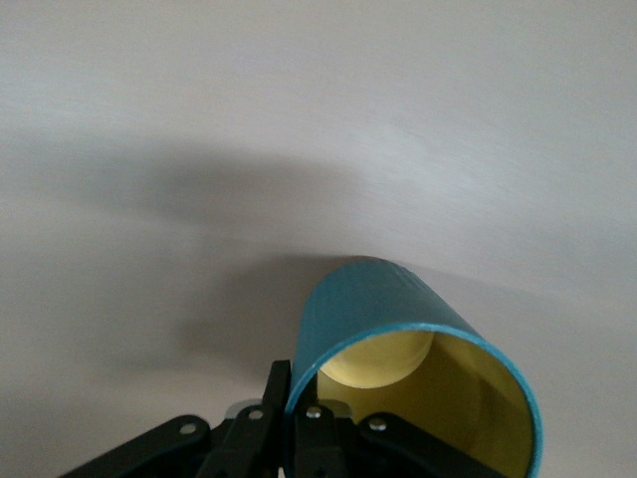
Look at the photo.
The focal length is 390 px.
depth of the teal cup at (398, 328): 11.9 centimeters
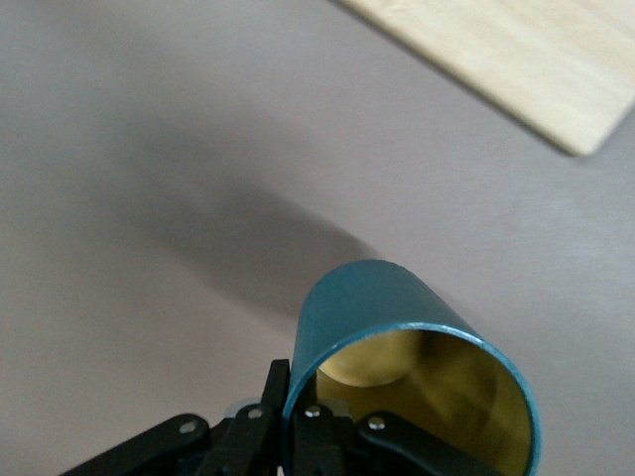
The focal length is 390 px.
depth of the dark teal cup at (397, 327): 11.9 centimeters
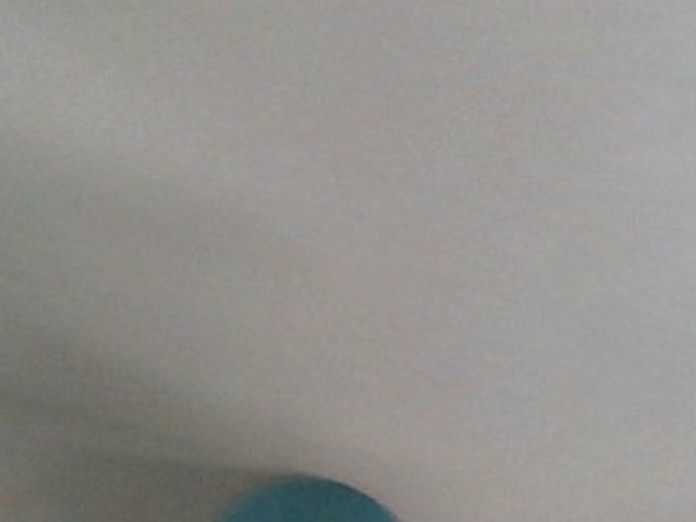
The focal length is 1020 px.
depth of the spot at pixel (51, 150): 34.8 centimeters
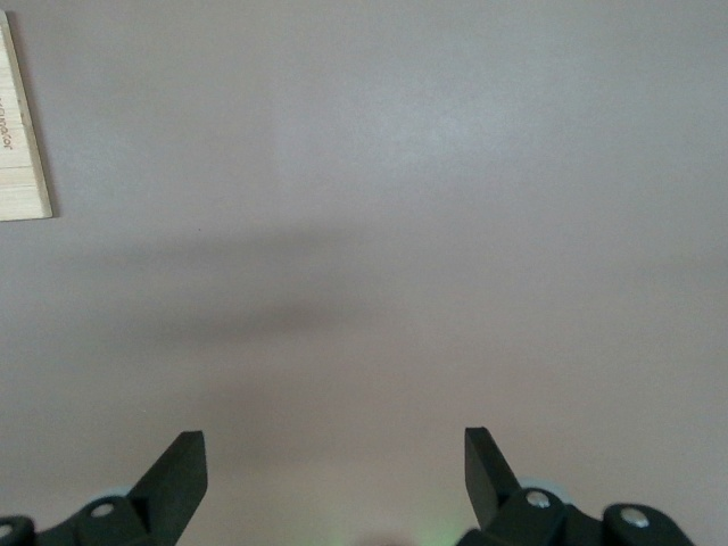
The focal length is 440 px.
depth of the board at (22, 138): 52.6 centimeters
